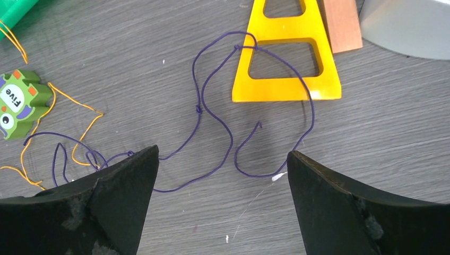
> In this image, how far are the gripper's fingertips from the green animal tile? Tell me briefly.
The separation between the fingertips and the green animal tile measures 23.7 cm.
